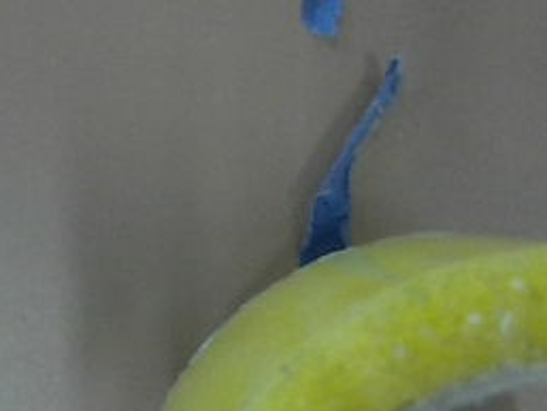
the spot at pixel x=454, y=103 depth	20 cm
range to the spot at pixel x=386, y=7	20 cm
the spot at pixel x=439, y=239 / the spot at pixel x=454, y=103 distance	3 cm
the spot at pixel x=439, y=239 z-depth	20 cm
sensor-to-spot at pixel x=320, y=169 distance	20 cm
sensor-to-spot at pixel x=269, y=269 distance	19 cm
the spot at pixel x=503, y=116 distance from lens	20 cm
